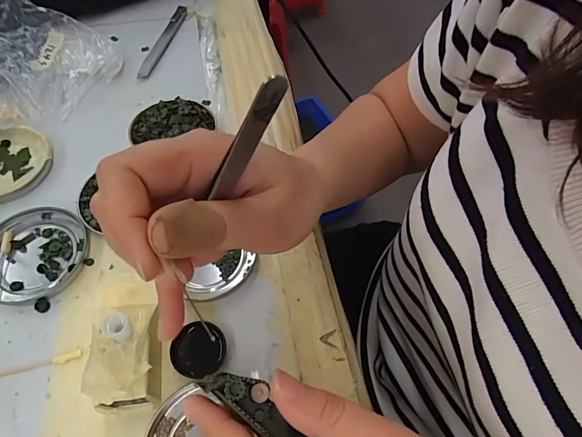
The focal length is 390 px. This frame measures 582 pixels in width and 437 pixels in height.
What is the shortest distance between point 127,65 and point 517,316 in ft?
1.347

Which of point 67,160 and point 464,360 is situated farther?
point 67,160

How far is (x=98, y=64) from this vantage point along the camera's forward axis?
38.5 cm

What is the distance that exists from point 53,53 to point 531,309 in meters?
0.458

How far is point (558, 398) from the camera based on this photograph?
172 mm

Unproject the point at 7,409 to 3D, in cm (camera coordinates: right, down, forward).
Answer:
(-17.8, 11.9, 23.7)

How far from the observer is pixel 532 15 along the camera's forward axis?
0.669ft

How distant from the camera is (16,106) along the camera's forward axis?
0.360 meters

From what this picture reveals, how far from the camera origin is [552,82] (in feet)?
0.587

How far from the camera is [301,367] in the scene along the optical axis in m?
0.257

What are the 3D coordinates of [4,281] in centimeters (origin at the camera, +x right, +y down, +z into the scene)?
(-21.2, 4.6, 28.0)

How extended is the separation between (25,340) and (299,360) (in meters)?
0.187

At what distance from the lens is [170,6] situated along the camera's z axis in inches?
19.12

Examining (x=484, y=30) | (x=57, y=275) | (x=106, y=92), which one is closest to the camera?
(x=484, y=30)

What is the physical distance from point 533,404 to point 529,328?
0.108ft

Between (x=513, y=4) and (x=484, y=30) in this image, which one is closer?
(x=513, y=4)

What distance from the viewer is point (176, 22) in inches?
18.05

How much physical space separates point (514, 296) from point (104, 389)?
0.219 meters

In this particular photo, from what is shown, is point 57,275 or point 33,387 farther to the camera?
point 57,275

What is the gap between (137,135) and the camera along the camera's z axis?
350mm

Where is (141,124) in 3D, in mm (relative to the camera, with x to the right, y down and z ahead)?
(-140, -88, 358)

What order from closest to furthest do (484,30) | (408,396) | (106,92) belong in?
(484,30), (408,396), (106,92)

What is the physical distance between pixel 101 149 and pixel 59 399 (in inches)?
8.40
